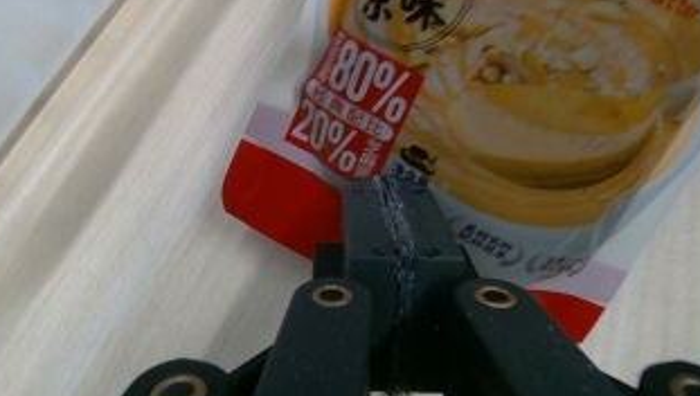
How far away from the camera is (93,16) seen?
13.9 centimetres

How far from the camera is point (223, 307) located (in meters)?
0.12

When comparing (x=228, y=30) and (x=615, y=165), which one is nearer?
(x=615, y=165)

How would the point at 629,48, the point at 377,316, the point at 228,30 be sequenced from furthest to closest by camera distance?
the point at 228,30
the point at 629,48
the point at 377,316

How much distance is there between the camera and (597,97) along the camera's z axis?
0.339 ft

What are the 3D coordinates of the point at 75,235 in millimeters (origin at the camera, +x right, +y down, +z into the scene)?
(-71, 10, 125)

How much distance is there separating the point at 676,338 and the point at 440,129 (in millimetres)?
89

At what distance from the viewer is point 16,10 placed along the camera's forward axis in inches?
4.25

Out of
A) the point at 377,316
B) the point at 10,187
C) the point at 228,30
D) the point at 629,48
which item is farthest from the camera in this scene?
the point at 228,30

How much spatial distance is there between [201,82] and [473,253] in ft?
0.31

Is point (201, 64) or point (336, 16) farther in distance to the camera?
point (201, 64)

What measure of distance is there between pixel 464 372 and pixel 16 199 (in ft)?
0.40

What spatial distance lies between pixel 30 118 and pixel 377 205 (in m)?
0.11

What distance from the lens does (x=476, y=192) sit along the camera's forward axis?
0.10 metres

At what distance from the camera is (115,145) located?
0.14 meters

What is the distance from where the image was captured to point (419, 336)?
78mm

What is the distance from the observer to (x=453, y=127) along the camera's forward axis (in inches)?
4.35

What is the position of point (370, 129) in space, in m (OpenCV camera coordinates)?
(0.004, -0.015, 0.107)

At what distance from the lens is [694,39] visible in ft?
0.33

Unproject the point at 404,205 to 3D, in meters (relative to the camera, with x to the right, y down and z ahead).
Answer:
(0.010, 0.001, 0.090)

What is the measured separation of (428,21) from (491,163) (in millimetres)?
34

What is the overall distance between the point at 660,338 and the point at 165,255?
0.435ft

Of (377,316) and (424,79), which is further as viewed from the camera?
(424,79)
